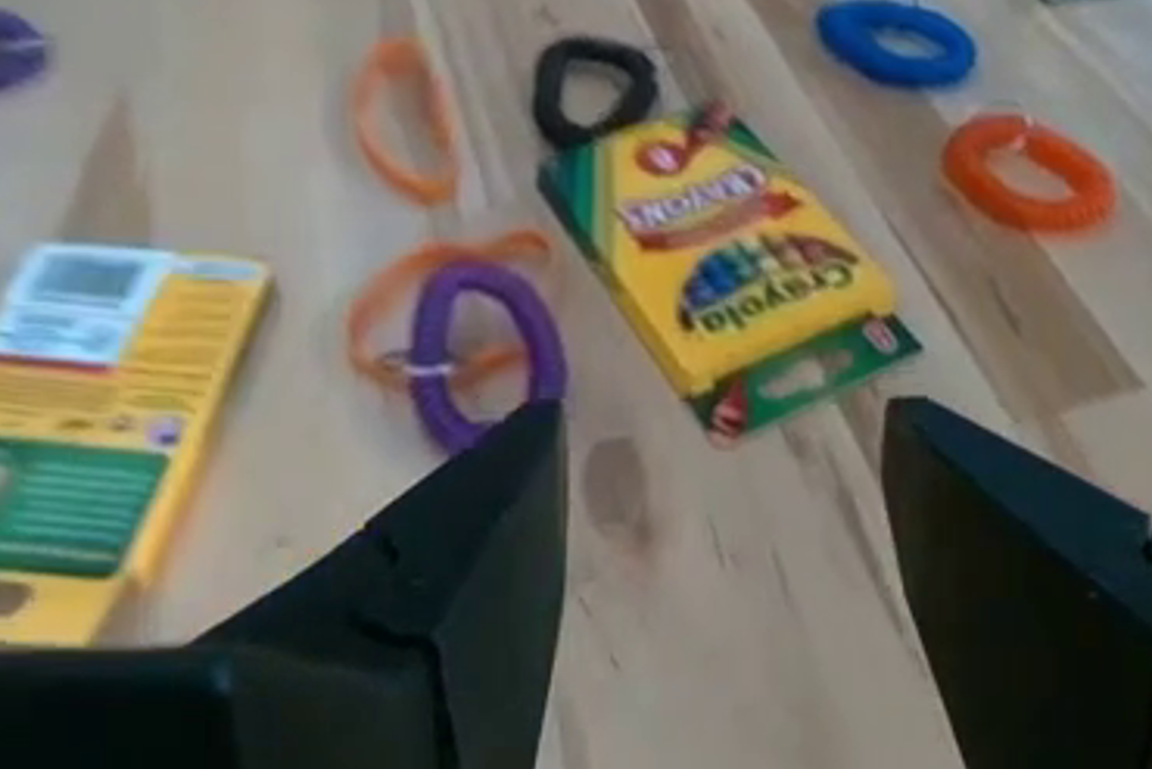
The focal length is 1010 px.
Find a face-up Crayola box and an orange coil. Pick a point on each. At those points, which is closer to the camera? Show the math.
Face-up Crayola box: pixel (748, 287), depth ≈ 29.1 cm
Orange coil: pixel (997, 132), depth ≈ 34.8 cm
Comparison: 29.1 < 34.8
Closer: face-up Crayola box
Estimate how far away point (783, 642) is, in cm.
23.1
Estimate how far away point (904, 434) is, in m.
0.098
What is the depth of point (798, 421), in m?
0.272
